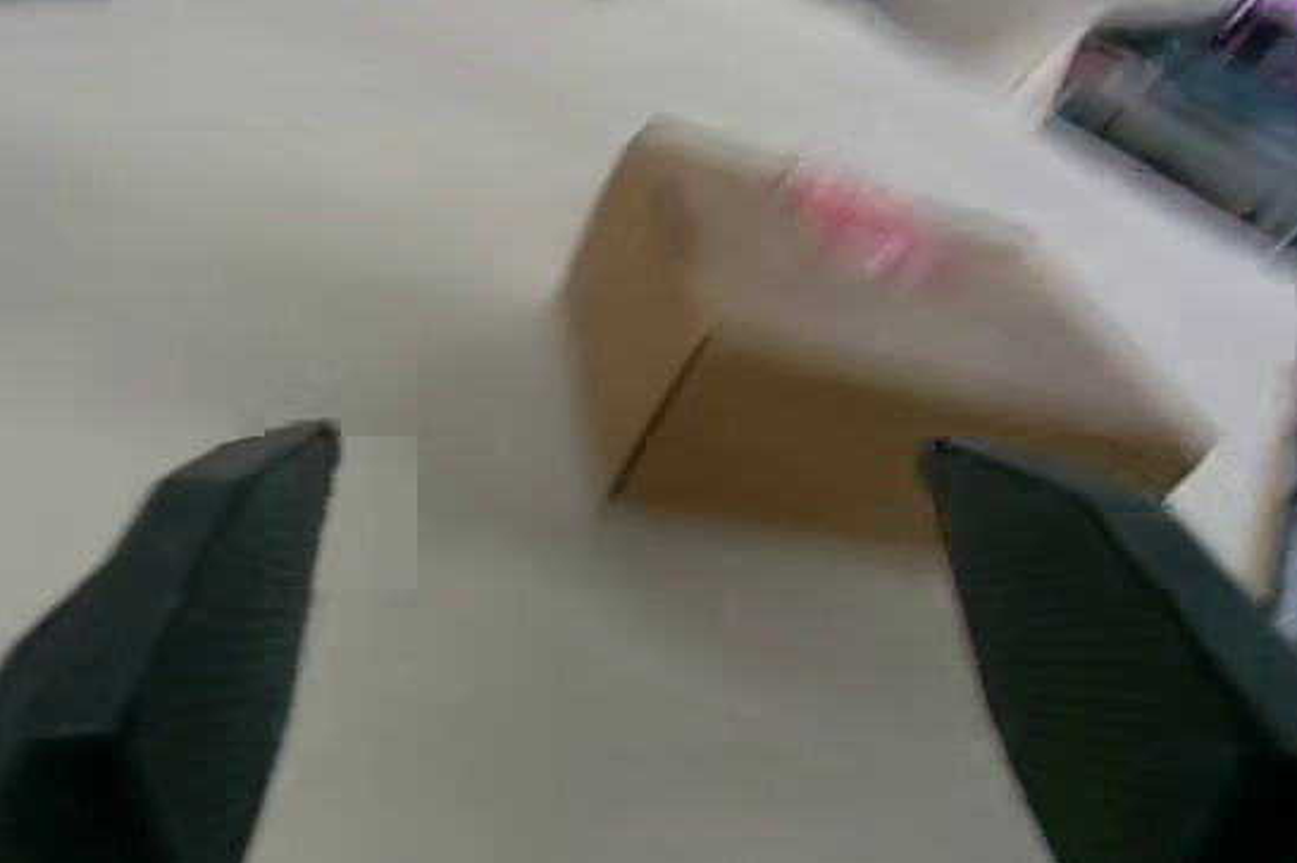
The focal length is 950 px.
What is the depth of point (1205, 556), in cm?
6.9
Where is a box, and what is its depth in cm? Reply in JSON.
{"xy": [768, 385], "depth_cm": 19.1}
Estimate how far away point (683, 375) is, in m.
0.19
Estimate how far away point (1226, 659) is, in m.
0.06
